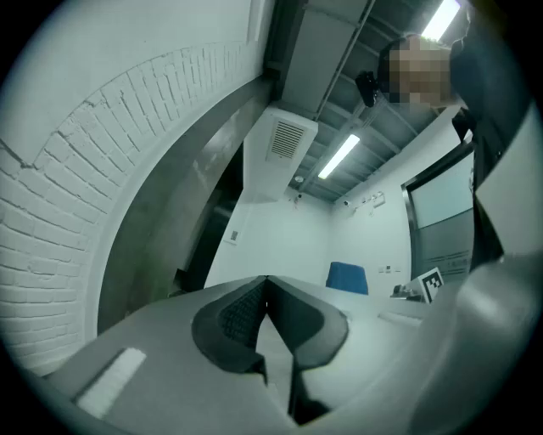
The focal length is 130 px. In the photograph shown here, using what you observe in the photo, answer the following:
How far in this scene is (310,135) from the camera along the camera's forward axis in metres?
1.47

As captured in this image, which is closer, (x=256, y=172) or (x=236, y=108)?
(x=236, y=108)

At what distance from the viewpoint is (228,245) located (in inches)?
106.14

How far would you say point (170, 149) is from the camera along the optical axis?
0.52 meters

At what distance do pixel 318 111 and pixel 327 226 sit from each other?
8.925 ft

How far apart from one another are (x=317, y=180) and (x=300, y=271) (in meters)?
2.21

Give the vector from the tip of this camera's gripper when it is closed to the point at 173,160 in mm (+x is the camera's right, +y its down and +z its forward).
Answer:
(-466, -320, 399)

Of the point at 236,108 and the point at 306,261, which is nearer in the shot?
the point at 236,108

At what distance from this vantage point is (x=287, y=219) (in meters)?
3.14

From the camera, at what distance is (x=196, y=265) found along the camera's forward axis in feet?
7.91

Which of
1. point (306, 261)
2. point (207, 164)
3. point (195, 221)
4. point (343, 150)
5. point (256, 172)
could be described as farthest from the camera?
point (306, 261)

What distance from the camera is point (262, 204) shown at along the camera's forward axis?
10.424 feet

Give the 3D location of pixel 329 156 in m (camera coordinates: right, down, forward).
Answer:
(1.148, -1.090, 2.136)

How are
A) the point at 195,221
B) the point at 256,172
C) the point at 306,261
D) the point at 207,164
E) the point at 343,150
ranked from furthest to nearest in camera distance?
the point at 306,261, the point at 256,172, the point at 343,150, the point at 195,221, the point at 207,164

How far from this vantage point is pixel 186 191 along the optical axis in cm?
57.9

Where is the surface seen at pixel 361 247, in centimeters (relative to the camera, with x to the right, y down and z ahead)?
(168.7, 58.8, 196.7)

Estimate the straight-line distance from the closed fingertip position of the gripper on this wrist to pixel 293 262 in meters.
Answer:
2.93

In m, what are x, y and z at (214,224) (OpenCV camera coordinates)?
(-1.229, 0.221, 2.788)

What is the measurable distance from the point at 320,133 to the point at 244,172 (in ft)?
5.34

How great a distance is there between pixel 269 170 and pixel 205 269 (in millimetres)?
2396

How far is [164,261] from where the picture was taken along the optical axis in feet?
1.74

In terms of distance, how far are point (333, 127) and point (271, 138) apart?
3.651ft

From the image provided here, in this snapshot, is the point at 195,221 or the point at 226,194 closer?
the point at 195,221

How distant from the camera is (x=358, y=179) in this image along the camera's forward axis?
2497 mm

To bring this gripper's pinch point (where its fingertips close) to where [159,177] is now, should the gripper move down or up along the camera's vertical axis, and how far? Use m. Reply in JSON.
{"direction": "up", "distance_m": 0.226}

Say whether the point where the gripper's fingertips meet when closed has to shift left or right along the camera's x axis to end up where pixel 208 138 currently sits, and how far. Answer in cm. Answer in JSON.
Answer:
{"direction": "left", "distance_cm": 33.0}

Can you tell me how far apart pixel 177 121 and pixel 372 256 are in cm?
272.3
